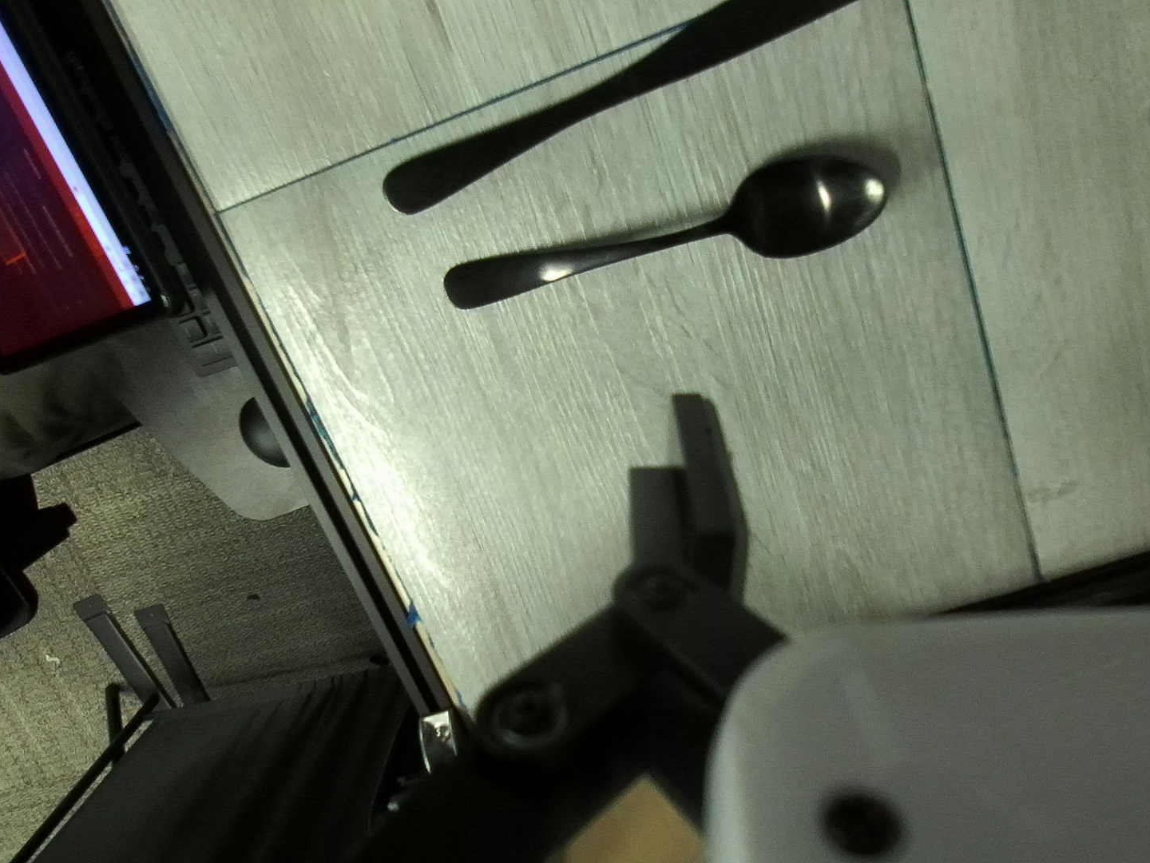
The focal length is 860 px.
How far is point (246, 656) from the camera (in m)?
1.58
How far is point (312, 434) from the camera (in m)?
0.42
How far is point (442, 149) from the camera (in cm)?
37.3
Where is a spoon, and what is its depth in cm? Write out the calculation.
Position in the image: (806, 202)
Edges: (446, 290), (885, 186)
Span in pixels = √((885 - 446)² + (290 - 186)²) = 451 px
Actual span ≈ 19.8 cm
Distance = focal length · actual span / span in pixels = 860 · 19.8 / 451 = 37.8 cm
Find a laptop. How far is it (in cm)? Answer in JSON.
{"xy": [8, 139], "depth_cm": 38.4}
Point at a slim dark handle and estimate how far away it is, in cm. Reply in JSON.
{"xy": [487, 280], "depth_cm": 39.1}
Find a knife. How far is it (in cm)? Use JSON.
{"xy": [418, 187], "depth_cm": 37.8}
